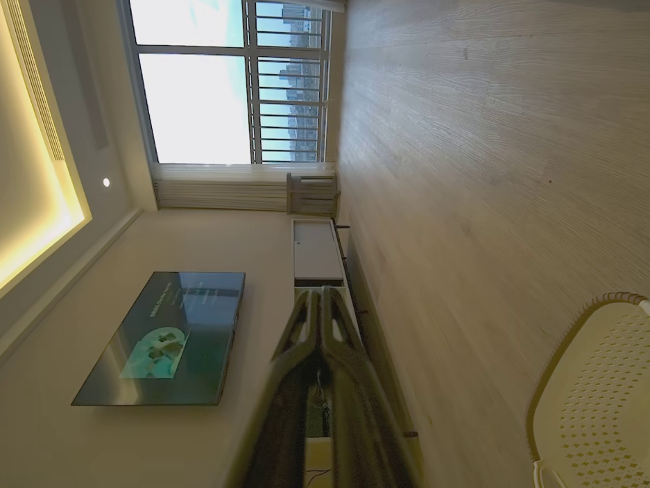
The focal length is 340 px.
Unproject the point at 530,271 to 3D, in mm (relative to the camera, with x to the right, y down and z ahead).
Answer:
(436, 58, 734)

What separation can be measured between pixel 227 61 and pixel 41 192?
7.574 ft

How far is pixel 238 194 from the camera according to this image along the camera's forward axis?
13.258 feet

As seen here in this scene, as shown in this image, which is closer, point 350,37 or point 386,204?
point 386,204

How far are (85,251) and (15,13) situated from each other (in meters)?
2.08

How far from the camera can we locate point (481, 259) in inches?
36.44

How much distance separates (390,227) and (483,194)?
0.88m

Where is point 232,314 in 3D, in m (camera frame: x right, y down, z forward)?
(-0.647, 0.497, 2.391)

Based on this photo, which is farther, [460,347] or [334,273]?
[334,273]

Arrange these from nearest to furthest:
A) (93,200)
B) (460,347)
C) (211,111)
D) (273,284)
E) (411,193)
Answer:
(460,347)
(411,193)
(273,284)
(93,200)
(211,111)

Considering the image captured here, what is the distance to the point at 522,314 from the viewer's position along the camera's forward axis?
30.12 inches

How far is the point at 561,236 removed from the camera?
0.65 m

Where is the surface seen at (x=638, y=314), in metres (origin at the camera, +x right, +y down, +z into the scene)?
(0.350, 0.079, 0.381)

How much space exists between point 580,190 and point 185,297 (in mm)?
2528

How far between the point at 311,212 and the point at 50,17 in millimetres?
3052

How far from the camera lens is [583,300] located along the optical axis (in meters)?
0.59

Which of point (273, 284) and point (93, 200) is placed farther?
point (93, 200)

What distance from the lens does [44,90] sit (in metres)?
2.82

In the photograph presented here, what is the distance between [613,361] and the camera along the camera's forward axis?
16.90 inches

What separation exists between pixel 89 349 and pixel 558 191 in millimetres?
2755

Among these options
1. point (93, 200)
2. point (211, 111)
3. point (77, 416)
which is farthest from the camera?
point (211, 111)

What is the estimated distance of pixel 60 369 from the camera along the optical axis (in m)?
2.15

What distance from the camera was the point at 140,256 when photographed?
333.9 cm
